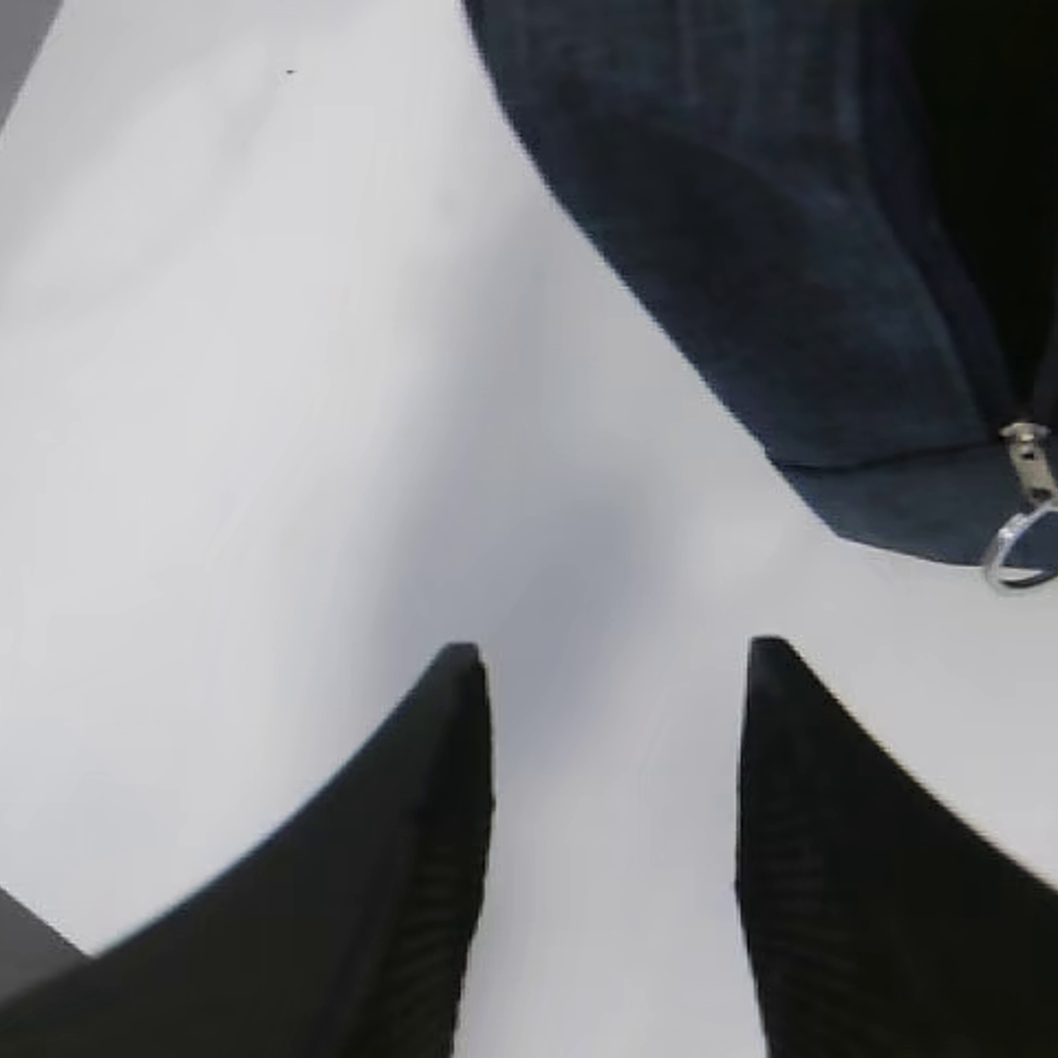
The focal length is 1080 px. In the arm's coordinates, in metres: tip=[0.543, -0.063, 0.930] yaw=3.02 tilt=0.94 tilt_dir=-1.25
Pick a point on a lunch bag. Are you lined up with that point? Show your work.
Lunch bag: pixel (1054, 347)
Going straight down, the gripper lands at: (945, 823)
Offset right in the picture: about 0.050 m
Offset up in the picture: about 0.050 m
Picture right, in the arm's axes = (cos(yaw), sin(yaw)) = (cos(3.02), sin(3.02)) = (-0.993, 0.121)
Picture up, in the arm's axes = (-sin(yaw), cos(yaw)) = (-0.121, -0.993)
Move = offset right * picture right + offset up * picture up = 0.050 * (-0.993, 0.121) + 0.050 * (-0.121, -0.993) = (-0.056, -0.044) m
Target = tip + move = (0.543, -0.063) + (-0.056, -0.044) = (0.487, -0.107) m
Distance to move = sqrt((-0.056)^2 + (-0.044)^2) = 0.071 m
Lined up (within 0.02 m)? 0.071 >= 0.02, so no
